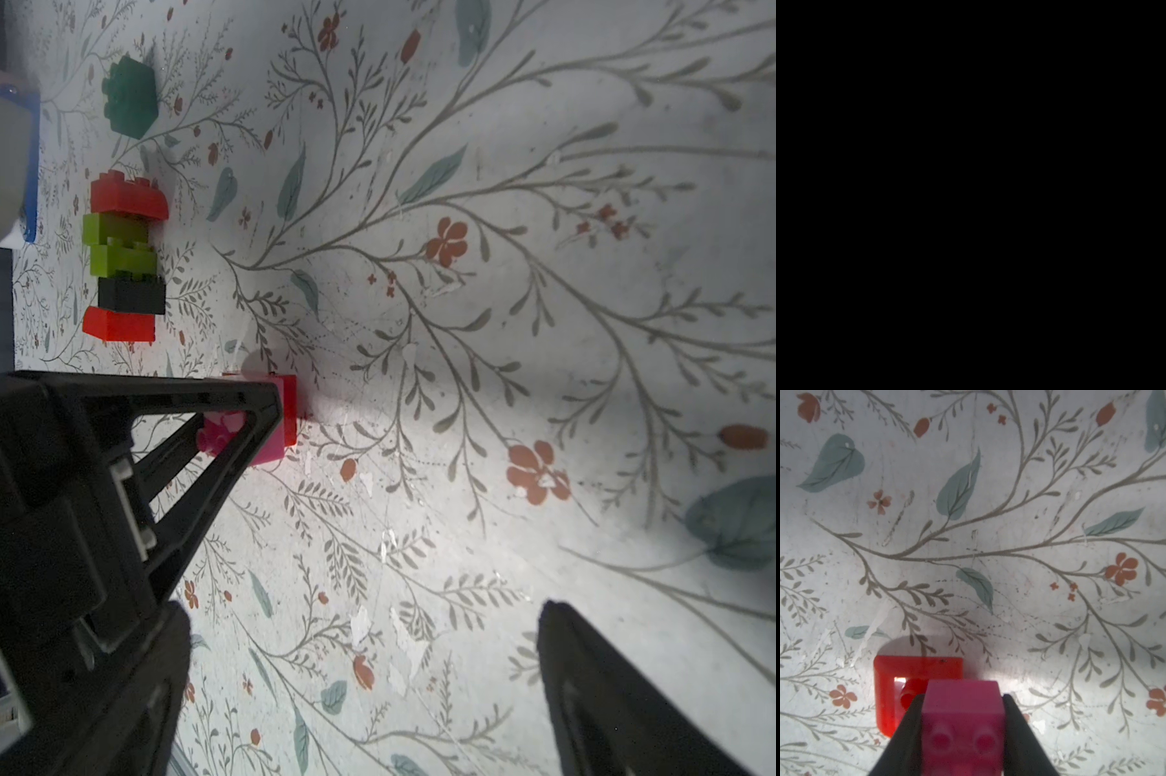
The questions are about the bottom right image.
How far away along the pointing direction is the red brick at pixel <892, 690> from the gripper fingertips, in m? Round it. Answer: 0.01
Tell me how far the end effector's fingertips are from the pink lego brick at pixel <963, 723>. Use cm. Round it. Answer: 2
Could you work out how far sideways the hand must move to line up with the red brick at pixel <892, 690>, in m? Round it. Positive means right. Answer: -0.03
